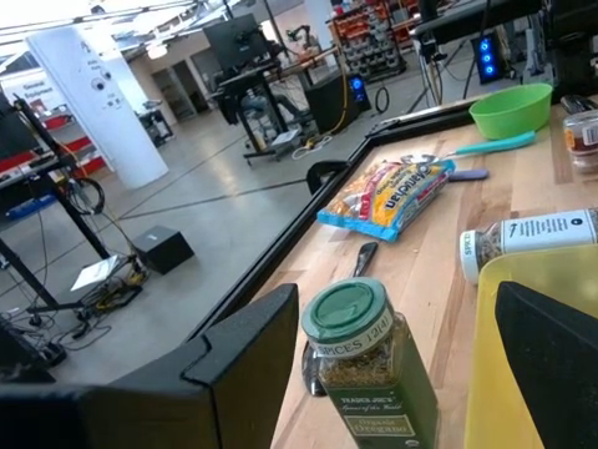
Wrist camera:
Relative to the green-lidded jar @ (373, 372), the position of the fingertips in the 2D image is higher.
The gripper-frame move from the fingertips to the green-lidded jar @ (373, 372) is 0cm to the left, 8cm down and 7cm forward.
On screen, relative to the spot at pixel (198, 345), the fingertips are higher.
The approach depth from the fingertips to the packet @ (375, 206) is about 35cm.
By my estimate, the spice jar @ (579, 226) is 29cm from the camera.
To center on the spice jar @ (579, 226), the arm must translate right.
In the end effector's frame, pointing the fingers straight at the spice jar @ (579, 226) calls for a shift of 15cm to the right and 4cm down.
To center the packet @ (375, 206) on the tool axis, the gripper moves 1cm to the right and 8cm down.
